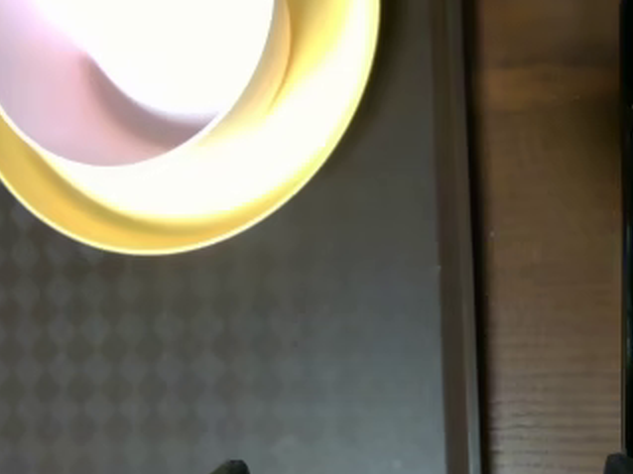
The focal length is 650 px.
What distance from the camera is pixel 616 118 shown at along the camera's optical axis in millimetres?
229

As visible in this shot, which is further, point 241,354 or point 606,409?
point 241,354

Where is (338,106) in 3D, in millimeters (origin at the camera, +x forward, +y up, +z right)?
(261, 52, 10)

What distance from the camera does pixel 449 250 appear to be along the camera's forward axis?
246 millimetres

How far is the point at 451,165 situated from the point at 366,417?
105mm

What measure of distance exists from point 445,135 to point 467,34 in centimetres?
4.1

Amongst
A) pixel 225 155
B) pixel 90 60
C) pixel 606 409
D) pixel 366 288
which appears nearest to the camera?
pixel 606 409

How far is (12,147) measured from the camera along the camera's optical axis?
0.986ft

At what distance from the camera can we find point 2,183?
1.039 ft

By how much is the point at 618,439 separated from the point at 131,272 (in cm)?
21.1

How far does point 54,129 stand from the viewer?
27.0 centimetres

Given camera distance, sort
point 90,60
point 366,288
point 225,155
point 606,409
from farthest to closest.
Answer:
point 90,60
point 225,155
point 366,288
point 606,409

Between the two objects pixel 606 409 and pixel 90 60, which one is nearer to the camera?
pixel 606 409

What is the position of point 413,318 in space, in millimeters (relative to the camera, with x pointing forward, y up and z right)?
(249, -32, 39)

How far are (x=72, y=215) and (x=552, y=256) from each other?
200 millimetres

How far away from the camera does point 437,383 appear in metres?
0.244

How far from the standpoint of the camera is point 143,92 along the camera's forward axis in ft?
0.964

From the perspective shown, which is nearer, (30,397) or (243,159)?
(243,159)

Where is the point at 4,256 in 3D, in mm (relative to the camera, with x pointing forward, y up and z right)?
(314, -10, -138)

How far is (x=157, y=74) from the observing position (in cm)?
29.2

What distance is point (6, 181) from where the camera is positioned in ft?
0.961

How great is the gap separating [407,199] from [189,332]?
0.108 meters

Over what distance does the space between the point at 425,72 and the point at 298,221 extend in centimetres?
7.8
